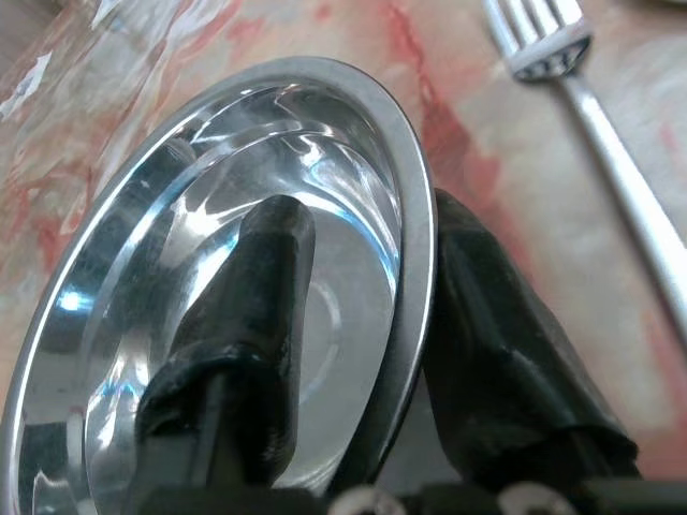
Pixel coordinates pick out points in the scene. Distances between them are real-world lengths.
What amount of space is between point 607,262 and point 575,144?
0.035 m

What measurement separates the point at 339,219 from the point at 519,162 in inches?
2.14

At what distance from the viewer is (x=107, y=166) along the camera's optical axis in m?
0.291

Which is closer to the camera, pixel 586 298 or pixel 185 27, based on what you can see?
pixel 586 298

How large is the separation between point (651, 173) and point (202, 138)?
0.456ft

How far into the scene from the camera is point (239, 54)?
0.255m

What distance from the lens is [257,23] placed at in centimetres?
26.1

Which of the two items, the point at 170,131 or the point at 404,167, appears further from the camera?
the point at 170,131

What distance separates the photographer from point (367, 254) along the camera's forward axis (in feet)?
0.421

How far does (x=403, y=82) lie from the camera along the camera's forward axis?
16.4cm

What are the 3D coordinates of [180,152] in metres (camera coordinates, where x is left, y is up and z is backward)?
(0.061, 0.037, -0.163)

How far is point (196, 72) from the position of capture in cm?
28.0

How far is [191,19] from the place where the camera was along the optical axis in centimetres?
32.7

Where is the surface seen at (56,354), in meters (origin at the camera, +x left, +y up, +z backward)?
(0.100, -0.036, -0.151)

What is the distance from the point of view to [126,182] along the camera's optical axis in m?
0.166

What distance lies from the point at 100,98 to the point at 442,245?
387 millimetres

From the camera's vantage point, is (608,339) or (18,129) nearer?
(608,339)

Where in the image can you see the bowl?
(162,291)
